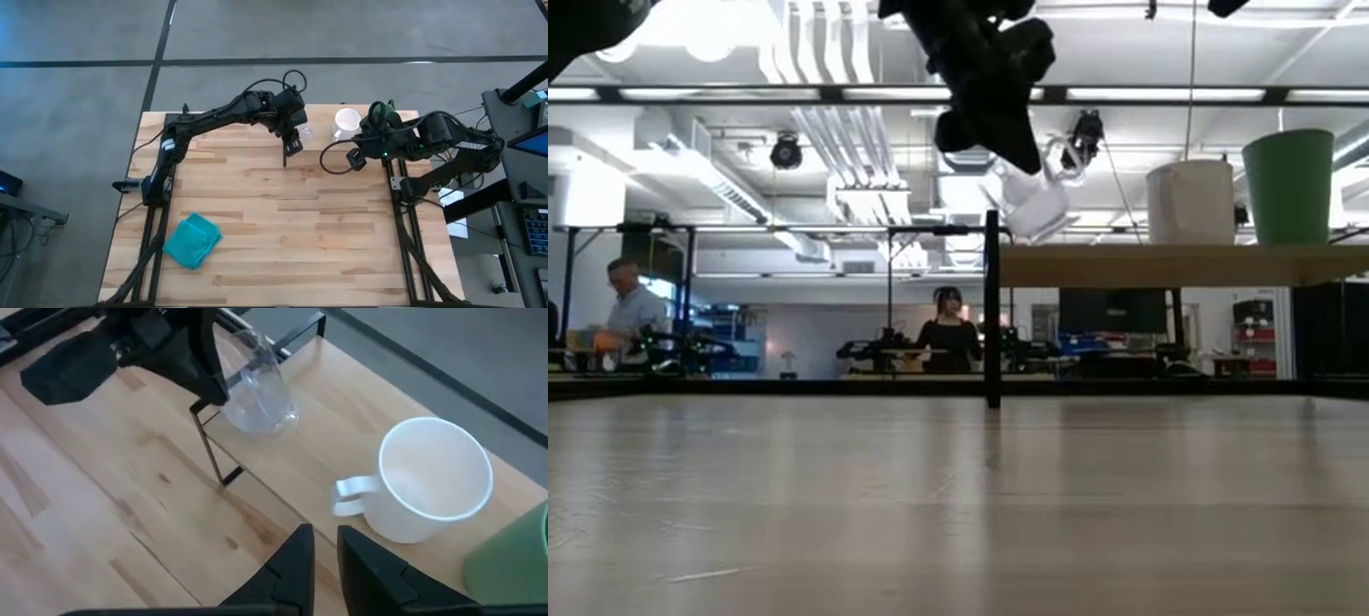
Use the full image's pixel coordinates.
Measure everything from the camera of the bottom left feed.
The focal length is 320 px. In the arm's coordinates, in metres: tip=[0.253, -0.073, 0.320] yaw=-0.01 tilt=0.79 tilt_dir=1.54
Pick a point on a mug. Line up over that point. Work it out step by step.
Mug: pixel (433, 480)
Spot straight below the gripper: (305, 606)
Gap right in the picture ≈ 0.104 m
Gap up in the picture ≈ 0.089 m
Picture right, in the arm's axes = (cos(yaw), sin(yaw)) = (cos(-0.01), sin(-0.01)) = (1.000, -0.010)
Picture up, in the arm's axes = (-sin(yaw), cos(yaw)) = (0.010, 1.000)
Move = gap right × picture right + gap up × picture up = 0.104 × (1.000, -0.010) + 0.089 × (0.010, 1.000) = (0.105, 0.088) m
New position = tip + move = (0.253, -0.073) + (0.105, 0.088) = (0.358, 0.015) m
Distance to move = √(0.105² + 0.088²) = 0.137 m
Lined up already (within 0.02 m)? 0.137 ≥ 0.02, so no
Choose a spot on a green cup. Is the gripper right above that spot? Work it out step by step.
Green cup: pixel (540, 544)
Spot straight below the gripper: (305, 606)
Gap right in the picture ≈ 0.127 m
Gap up in the picture ≈ 0.016 m
Picture right, in the arm's axes = (cos(yaw), sin(yaw)) = (cos(-0.01), sin(-0.01)) = (1.000, -0.010)
Picture up, in the arm's axes = (-sin(yaw), cos(yaw)) = (0.010, 1.000)
Move = gap right × picture right + gap up × picture up = 0.127 × (1.000, -0.010) + 0.016 × (0.010, 1.000) = (0.127, 0.015) m
New position = tip + move = (0.253, -0.073) + (0.127, 0.015) = (0.380, -0.058) m
Distance to move = √(0.127² + 0.015²) = 0.128 m
Lined up (within 0.02 m)? 0.128 ≥ 0.02, so no
